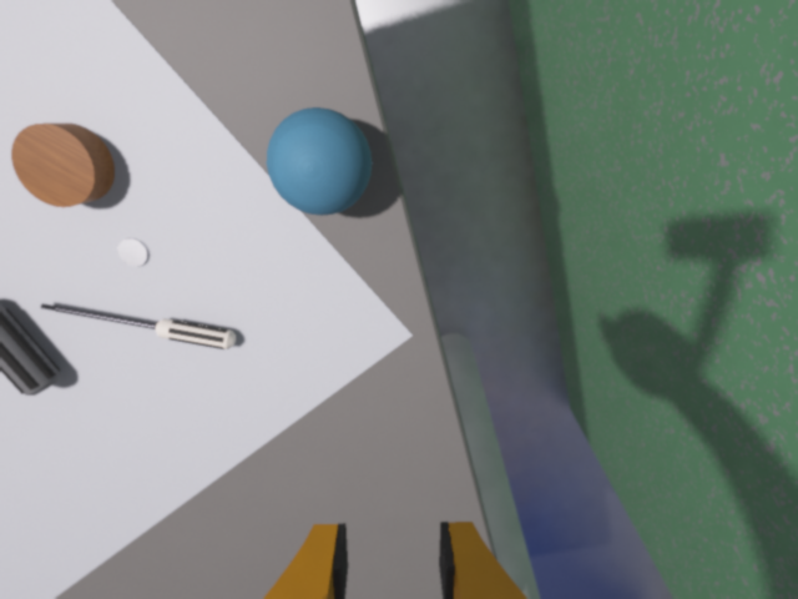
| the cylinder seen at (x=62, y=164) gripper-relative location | left: 19 cm, up: 9 cm and forward: 18 cm |
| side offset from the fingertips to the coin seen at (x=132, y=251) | left: 17 cm |
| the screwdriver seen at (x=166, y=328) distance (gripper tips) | 24 cm |
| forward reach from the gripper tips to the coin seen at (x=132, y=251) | 20 cm |
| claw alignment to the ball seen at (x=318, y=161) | left: 4 cm and up: 10 cm |
